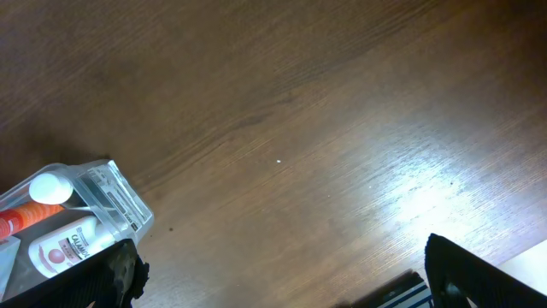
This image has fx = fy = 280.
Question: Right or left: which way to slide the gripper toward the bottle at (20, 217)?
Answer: My answer: left.

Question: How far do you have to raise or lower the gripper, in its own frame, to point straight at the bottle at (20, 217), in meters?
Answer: Move 0.119 meters down.

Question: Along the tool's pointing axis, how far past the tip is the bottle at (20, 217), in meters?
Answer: Approx. 0.172 meters.

